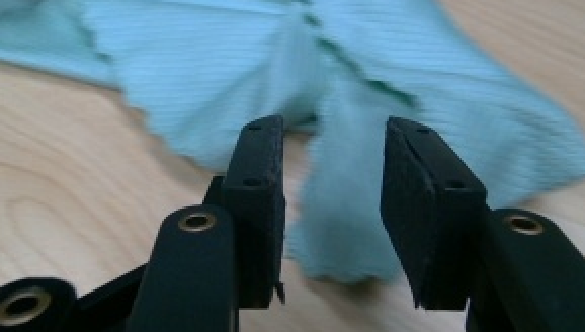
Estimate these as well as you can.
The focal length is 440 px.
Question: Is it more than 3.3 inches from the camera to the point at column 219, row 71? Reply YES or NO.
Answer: YES

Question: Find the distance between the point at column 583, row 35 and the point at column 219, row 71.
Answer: 5.7 inches

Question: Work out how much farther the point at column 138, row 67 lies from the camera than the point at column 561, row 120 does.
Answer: 1.3 inches

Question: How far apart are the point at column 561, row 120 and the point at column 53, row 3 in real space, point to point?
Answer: 7.7 inches

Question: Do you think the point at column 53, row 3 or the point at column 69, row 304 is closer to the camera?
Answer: The point at column 69, row 304

